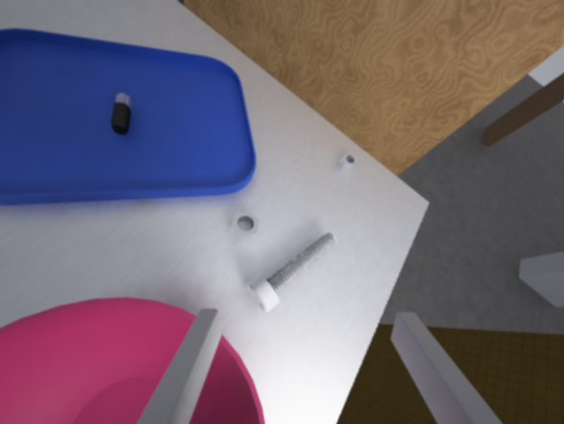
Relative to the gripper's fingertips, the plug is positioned one hundred seventy-eight millimetres left, one hundred fourteen millimetres up and one hundred fifty-eight millimetres forward.
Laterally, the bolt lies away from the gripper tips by nine millimetres left.
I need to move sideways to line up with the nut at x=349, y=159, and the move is seventy-nine millimetres right.
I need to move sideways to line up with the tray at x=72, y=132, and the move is two hundred twenty-two millimetres left.
